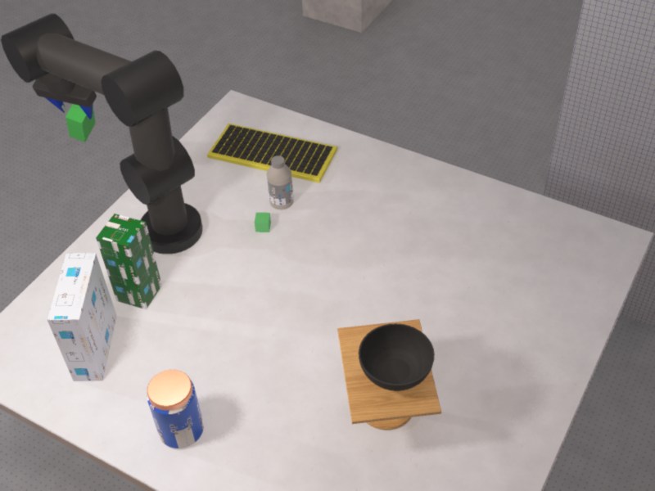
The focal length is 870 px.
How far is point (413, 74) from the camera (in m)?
3.734
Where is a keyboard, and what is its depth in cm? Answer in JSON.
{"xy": [269, 145], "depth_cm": 219.9}
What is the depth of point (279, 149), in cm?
218.7
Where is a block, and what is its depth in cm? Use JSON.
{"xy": [262, 222], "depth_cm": 199.2}
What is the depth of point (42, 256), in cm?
307.5
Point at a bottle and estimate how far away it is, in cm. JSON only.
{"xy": [280, 184], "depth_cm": 200.5}
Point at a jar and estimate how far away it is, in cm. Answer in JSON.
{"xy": [175, 408], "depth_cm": 154.2}
